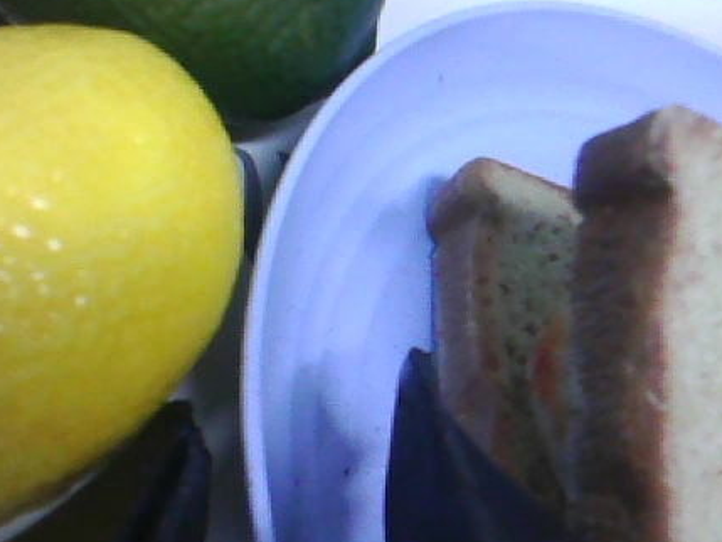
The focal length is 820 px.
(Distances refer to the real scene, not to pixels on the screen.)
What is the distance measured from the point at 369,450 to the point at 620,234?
0.215 ft

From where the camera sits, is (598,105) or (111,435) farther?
(598,105)

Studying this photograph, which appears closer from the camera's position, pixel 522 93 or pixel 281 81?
pixel 281 81

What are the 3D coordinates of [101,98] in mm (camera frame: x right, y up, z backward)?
(-35, 23, -111)

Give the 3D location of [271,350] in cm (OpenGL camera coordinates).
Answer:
(-1.7, -1.5, -15.9)

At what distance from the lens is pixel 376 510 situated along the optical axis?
15.8 cm

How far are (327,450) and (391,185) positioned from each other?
66 mm

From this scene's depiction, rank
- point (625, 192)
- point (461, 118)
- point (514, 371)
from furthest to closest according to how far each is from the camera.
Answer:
point (461, 118), point (514, 371), point (625, 192)

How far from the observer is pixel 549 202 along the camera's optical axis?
17.6cm

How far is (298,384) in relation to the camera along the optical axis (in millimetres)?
162

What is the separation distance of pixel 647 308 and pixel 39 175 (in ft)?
0.282

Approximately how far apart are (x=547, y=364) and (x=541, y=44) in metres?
0.092

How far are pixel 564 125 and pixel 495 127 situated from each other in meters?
0.022

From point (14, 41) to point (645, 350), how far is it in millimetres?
100

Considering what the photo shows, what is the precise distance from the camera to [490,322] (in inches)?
6.22

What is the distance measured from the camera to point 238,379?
15.9 cm

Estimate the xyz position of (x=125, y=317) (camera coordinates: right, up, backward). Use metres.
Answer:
(-0.031, -0.006, -0.106)

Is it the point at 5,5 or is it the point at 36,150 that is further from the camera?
the point at 5,5

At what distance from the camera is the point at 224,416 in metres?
0.155

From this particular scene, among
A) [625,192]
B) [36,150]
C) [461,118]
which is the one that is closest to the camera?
[36,150]

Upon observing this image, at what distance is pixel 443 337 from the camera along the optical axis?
6.55 inches

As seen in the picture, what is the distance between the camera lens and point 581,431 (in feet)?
0.414

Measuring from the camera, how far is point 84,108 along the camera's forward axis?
0.358ft
